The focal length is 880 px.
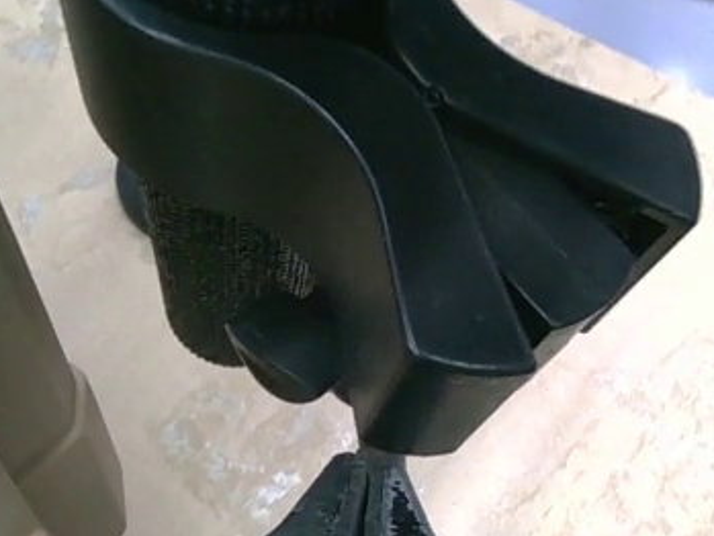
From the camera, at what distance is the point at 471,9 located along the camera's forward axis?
618 mm

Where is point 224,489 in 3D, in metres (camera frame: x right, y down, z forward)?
(-0.064, 0.109, 0.427)

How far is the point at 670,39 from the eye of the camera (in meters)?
0.590

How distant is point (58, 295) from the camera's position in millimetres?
493

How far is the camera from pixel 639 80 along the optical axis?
573 mm

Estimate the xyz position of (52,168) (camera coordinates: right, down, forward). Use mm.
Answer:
(-182, -58, 545)

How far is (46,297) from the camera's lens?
19.45 inches

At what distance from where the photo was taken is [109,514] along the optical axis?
20.9 centimetres

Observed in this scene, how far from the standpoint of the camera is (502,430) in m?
0.439

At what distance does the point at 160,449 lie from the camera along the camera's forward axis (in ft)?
1.444

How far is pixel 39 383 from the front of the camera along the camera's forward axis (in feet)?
0.540

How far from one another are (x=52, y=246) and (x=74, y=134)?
8.5cm

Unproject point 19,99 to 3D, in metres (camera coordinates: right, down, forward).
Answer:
(-0.213, -0.106, 0.580)
